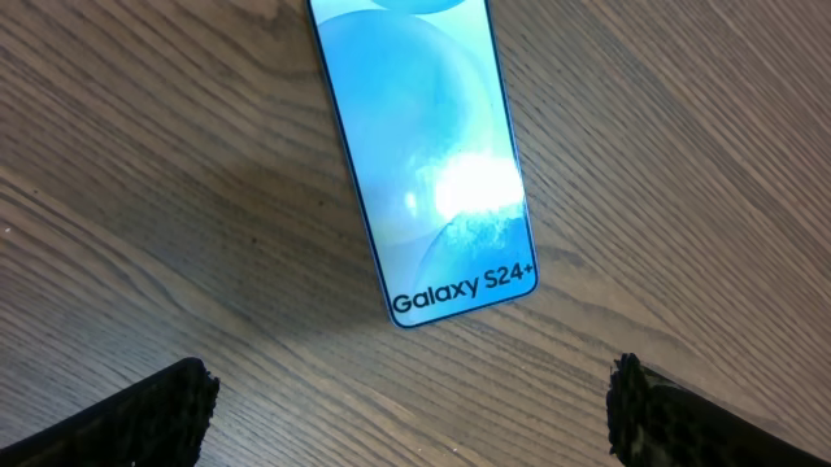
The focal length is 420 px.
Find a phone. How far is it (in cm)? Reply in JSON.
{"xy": [408, 49], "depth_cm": 18.1}
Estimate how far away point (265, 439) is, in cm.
21.4
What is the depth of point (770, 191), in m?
0.233
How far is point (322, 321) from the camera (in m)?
0.207
